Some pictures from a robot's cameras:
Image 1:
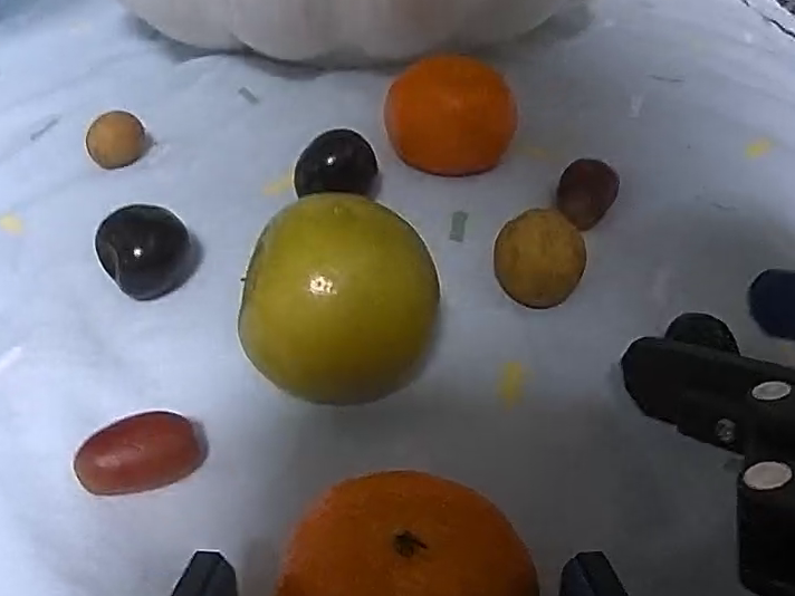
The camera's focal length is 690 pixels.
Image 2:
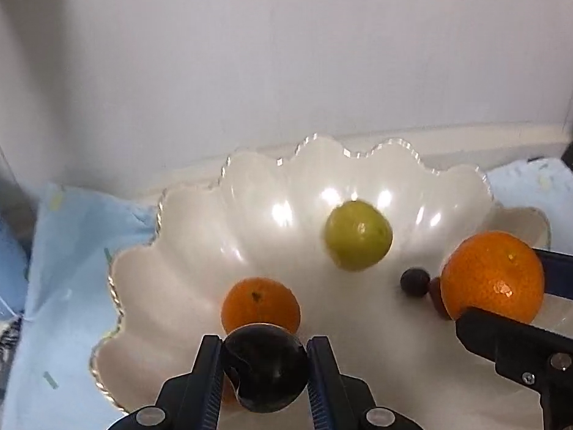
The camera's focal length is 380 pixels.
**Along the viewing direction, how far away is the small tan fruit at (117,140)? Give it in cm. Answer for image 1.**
22.7

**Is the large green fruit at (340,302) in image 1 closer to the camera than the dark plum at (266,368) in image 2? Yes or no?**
No

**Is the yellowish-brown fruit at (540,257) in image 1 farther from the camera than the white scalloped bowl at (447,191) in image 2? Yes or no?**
No

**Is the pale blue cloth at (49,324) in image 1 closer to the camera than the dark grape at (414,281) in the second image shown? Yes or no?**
Yes

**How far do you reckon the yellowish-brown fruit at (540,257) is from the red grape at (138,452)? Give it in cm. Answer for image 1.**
11.2

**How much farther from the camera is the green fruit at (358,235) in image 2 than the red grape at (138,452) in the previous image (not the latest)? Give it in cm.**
9.6

